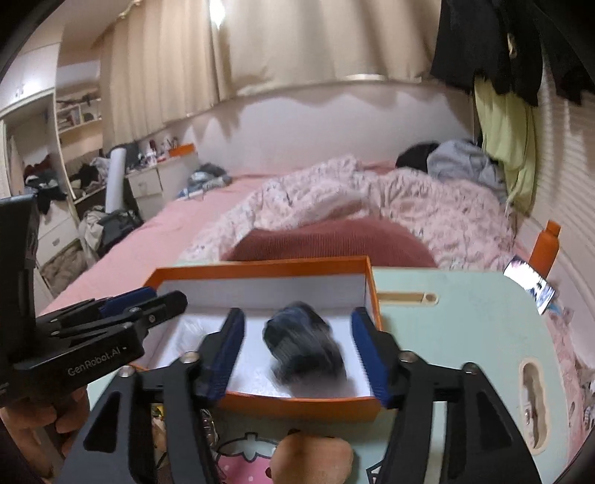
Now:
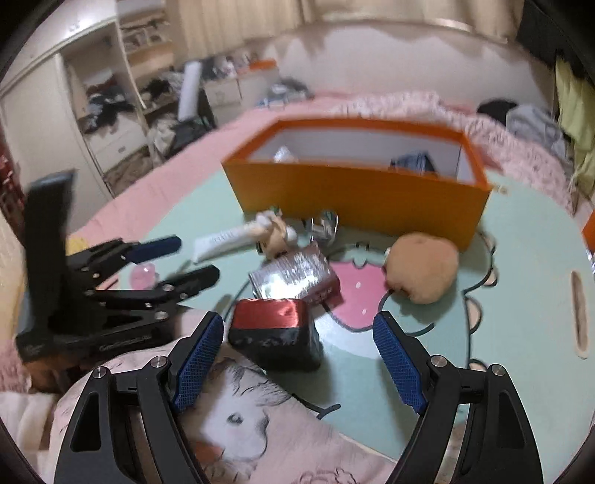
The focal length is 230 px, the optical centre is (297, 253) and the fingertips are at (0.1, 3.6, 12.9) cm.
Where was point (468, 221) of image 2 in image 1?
[366, 412]
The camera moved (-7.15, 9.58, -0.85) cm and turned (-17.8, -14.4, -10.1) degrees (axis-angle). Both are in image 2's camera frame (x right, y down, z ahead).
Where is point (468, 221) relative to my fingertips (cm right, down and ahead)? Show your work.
Match in image 1: (366, 412)
Lens distortion: too large to triangulate
Estimated depth ≈ 13.0 cm
Right of the camera ≈ 12.3 cm
Down from the camera ≈ -2.3 cm
Offset = (right, down, depth) - fingertips = (12.3, -2.3, 13.0) - (0.1, 3.6, 12.9) = (12.2, -5.9, 0.1) cm
If I closed now, would that point be between the fingertips? no
